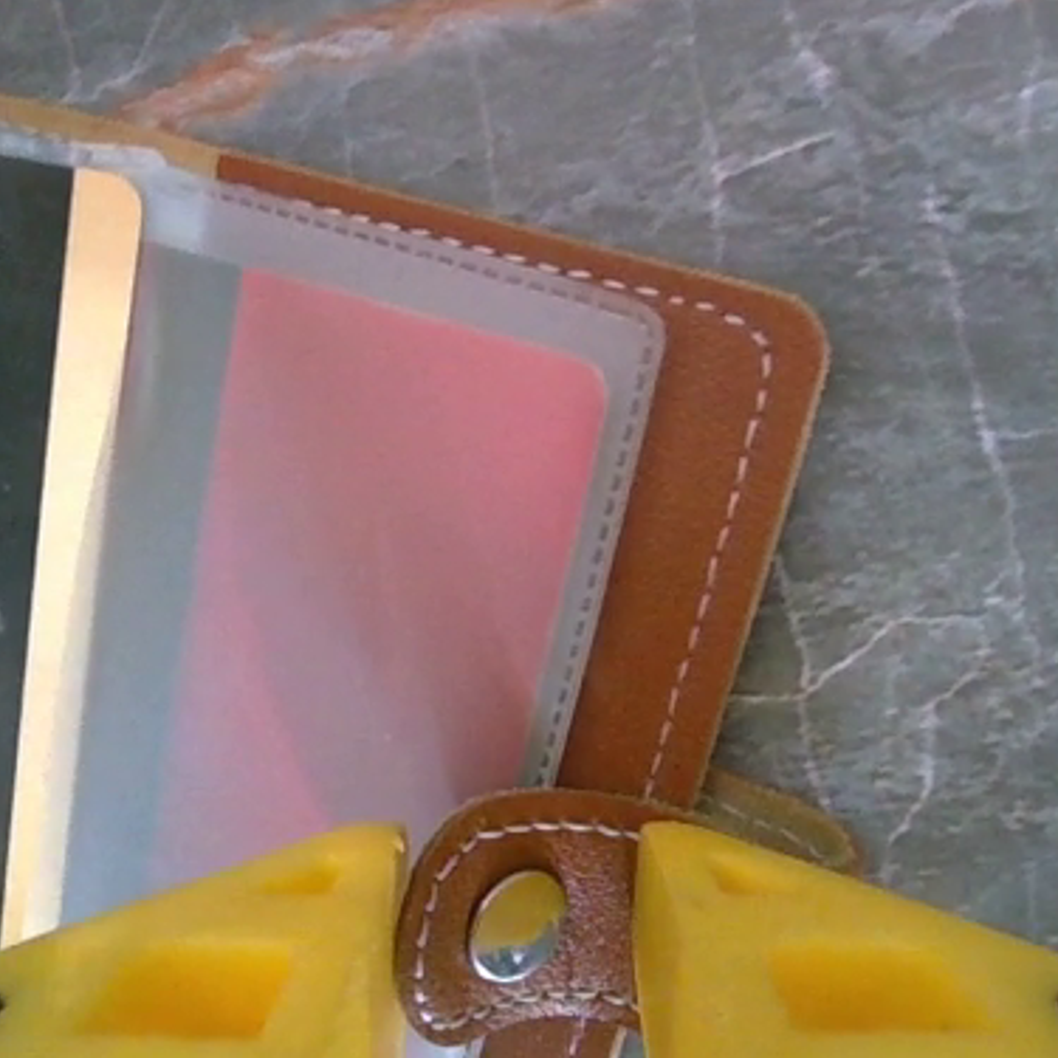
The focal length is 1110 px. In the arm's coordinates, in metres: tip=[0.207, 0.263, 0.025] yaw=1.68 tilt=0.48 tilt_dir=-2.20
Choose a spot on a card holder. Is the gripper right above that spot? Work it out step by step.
Card holder: at (726, 475)
Going straight down, the gripper lands at: (529, 876)
Error right in the image: about 0.015 m
Error up in the image: about 0.034 m
Image right, in the arm's axes = (cos(yaw), sin(yaw)) = (cos(1.68), sin(1.68)) = (-0.109, 0.994)
Image up, in the arm's axes = (-sin(yaw), cos(yaw)) = (-0.994, -0.109)
Move = error right * image right + error up * image up = 0.015 * (-0.109, 0.994) + 0.034 * (-0.994, -0.109) = (-0.035, 0.011) m
New position = tip + move = (0.207, 0.263) + (-0.035, 0.011) = (0.172, 0.274) m
Distance to move = sqrt((-0.035)^2 + 0.011^2) = 0.037 m
Lined up (within 0.02 m)? 0.037 >= 0.02, so no
